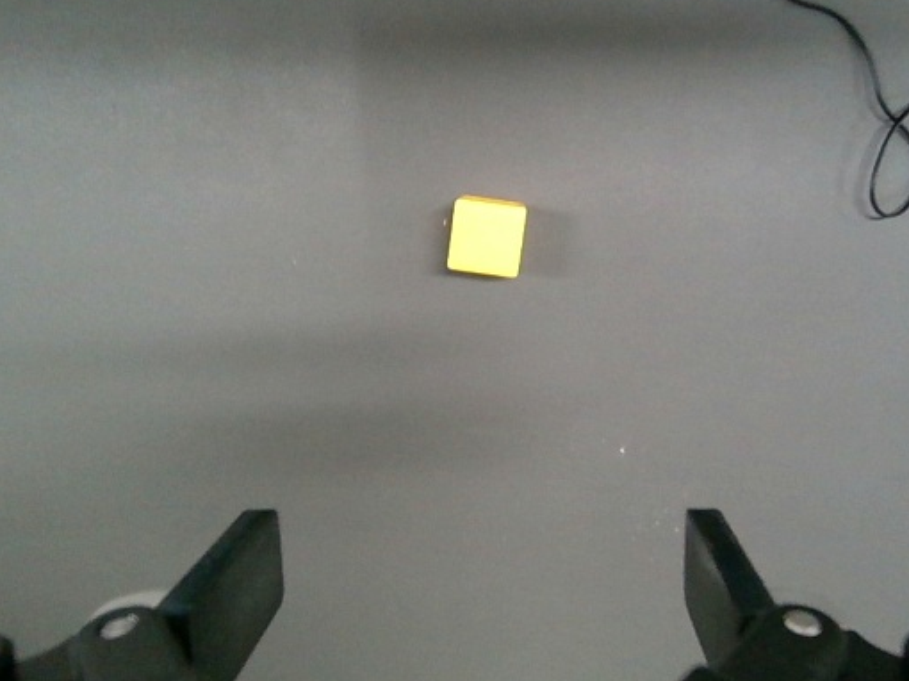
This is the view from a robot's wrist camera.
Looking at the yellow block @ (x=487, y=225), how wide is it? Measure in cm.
5.0 centimeters
